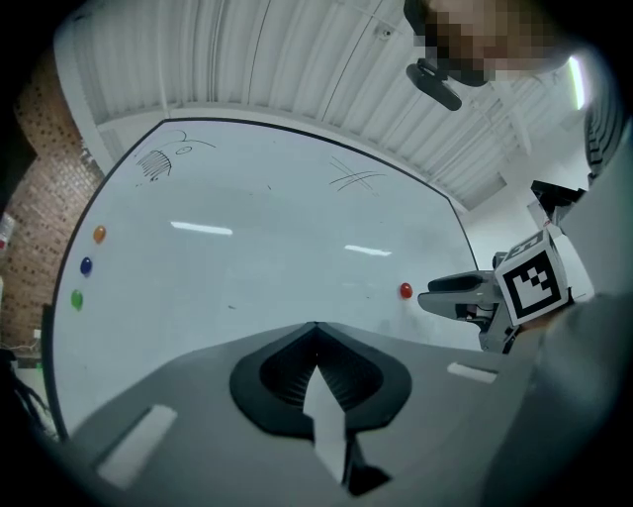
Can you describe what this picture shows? A wide-angle view of a whiteboard with a few marker scribbles and small coloured round pieces on it, with gripper parts and a black-and-white square marker in view under a white ribbed ceiling.
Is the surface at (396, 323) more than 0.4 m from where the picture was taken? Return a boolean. false
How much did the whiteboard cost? Can't tell from the photo.
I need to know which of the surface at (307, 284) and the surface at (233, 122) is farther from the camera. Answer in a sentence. Between the surface at (307, 284) and the surface at (233, 122), the object deeper in the scene is the surface at (233, 122).
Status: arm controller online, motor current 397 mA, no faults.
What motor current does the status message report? The reported motor current is 397 mA.
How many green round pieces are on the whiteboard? Just one.
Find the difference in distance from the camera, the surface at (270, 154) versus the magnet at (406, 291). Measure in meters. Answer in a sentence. The offset in depth of the surface at (270, 154) relative to the magnet at (406, 291) is 0.047 m.
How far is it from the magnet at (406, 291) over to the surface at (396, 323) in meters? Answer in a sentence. A string stretched from the magnet at (406, 291) to the surface at (396, 323) would measure 0.062 m.
